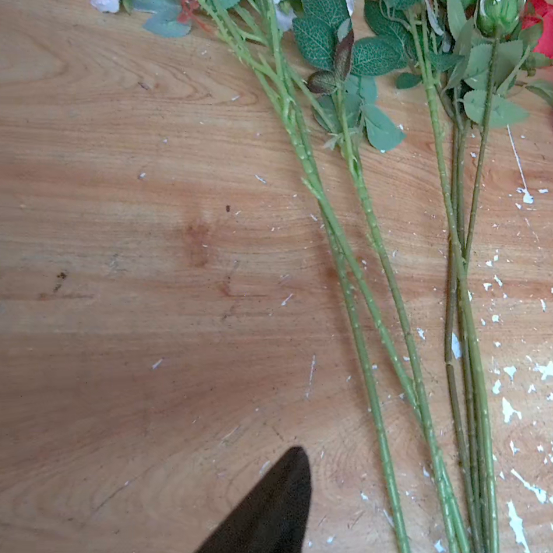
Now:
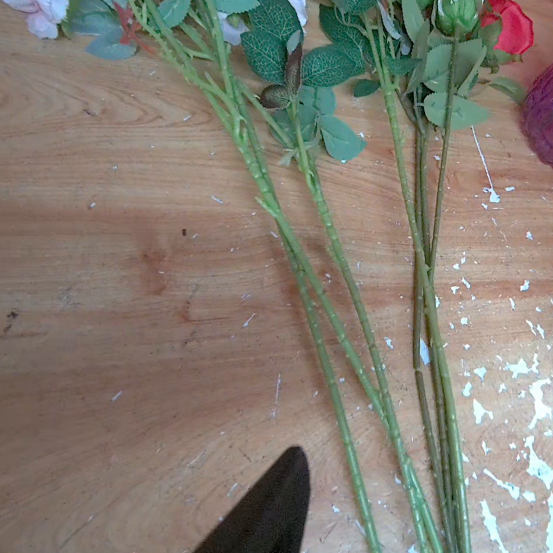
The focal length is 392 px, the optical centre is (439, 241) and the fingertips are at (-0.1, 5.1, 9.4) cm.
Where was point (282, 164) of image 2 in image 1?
[326, 148]
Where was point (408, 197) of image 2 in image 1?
[445, 191]
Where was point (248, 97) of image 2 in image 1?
[296, 81]
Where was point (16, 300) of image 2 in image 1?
[66, 262]
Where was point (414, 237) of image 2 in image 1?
[450, 230]
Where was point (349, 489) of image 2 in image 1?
[379, 477]
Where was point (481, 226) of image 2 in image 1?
[514, 226]
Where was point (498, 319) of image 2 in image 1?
[529, 319]
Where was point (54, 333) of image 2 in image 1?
[100, 297]
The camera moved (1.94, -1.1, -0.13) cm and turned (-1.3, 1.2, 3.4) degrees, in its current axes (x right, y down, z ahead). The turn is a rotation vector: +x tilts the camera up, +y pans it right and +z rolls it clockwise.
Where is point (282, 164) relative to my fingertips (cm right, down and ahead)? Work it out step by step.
Same point in image 1: (326, 148)
Lens distortion: small
Corrected for the turn = (326, 148) rotated by (1.3, -1.2, -3.4) degrees = (311, 145)
Parallax in x = 311 − 282 = 29 px
Pixels from centre = 311 − 439 = -128 px
Depth = (focal length × move right − pixels from centre × move ahead) ÷ parallax = (392 × 1.94 − (-128) × (-0.13)) ÷ 29 = (760.48 − 16.64) ÷ 29 = 743.84 ÷ 29 = 25.6 cm
Right of the camera ≈ -10.3 cm
Down from the camera ≈ -4.7 cm
From the fingertips = (right, down, depth) − fingertips = (-10.3, -4.7, 25.6) − (-0.1, 5.1, 9.4) = (-10.2, -9.8, 16.2) cm
Between the fingers? no
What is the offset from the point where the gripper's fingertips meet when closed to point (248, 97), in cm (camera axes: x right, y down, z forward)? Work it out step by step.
Same point in image 1: (296, 81)
Lens distortion: small
Corrected for the turn = (296, 81) rotated by (1.3, -1.2, -3.4) degrees = (276, 78)
Parallax in x = 276 − 248 = 28 px
Pixels from centre = 276 − 439 = -163 px
Depth = (focal length × move right − pixels from centre × move ahead) ÷ parallax = (392 × 1.94 − (-163) × (-0.13)) ÷ 28 = (760.48 − 21.19) ÷ 28 = 739.29 ÷ 28 = 26.4 cm
Right of the camera ≈ -12.9 cm
Down from the camera ≈ -9.1 cm
From the fingertips = (right, down, depth) − fingertips = (-12.9, -9.1, 26.4) − (-0.1, 5.1, 9.4) = (-12.8, -14.2, 17.0) cm
Between the fingers? no
